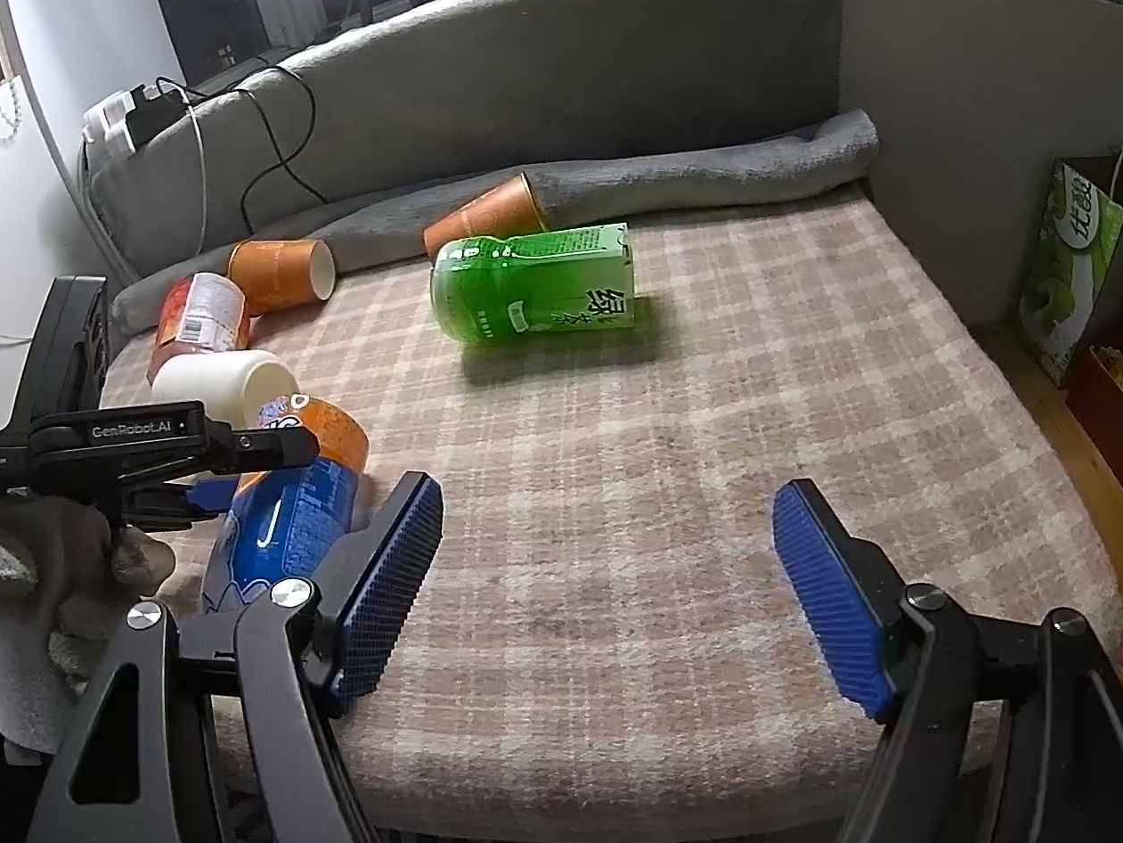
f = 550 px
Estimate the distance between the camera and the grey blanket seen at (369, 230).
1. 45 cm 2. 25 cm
1
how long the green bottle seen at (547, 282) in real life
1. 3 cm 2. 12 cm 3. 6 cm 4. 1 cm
2
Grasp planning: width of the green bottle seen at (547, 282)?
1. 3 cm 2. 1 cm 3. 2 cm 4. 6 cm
4
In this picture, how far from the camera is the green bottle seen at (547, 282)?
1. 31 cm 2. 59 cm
1
